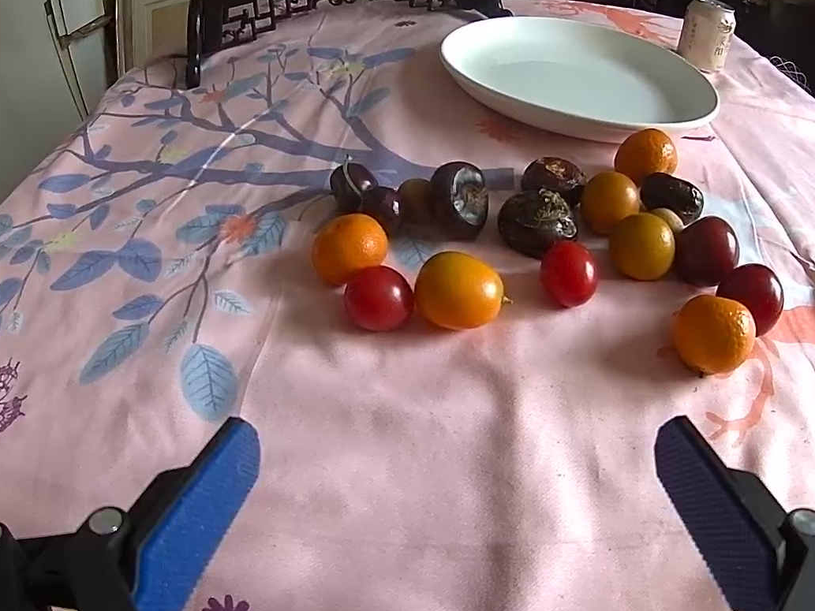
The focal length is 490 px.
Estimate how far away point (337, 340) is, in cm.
21.9
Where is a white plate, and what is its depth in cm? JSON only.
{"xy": [571, 77], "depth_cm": 42.6}
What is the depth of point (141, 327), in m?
0.215
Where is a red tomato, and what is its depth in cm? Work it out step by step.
Position in the image: (566, 273)
Edges: (547, 251), (591, 295)
Apparent size = √((591 − 547)² + (295 − 251)²) = 62 px
True size ≈ 3.0 cm
Depth = focal length × true size / apparent size = 490 × 3.0 / 62 = 23.7 cm
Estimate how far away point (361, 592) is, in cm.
14.3
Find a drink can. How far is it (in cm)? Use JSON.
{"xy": [712, 20], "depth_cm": 45.6}
